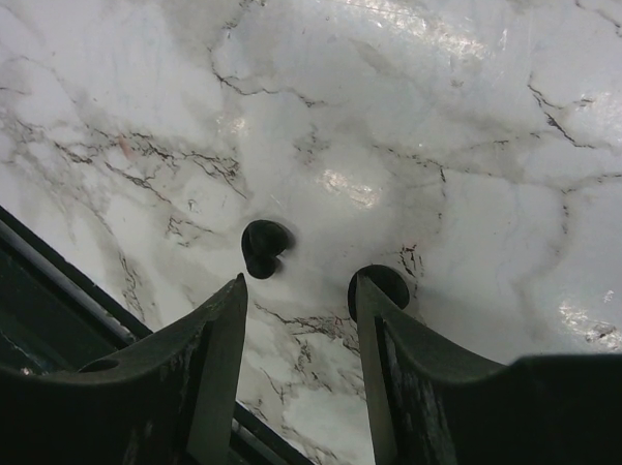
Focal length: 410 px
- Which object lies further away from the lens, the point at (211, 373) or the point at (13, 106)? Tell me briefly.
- That's the point at (13, 106).
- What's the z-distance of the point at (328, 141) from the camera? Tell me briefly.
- Its depth is about 0.164 m.
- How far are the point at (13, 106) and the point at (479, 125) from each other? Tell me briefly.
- About 0.258 m apart.
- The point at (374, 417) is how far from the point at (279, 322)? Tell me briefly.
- About 0.094 m, straight-line.
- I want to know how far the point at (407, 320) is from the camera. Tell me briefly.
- Depth: 0.102 m.
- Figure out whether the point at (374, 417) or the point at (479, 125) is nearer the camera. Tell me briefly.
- It's the point at (374, 417).
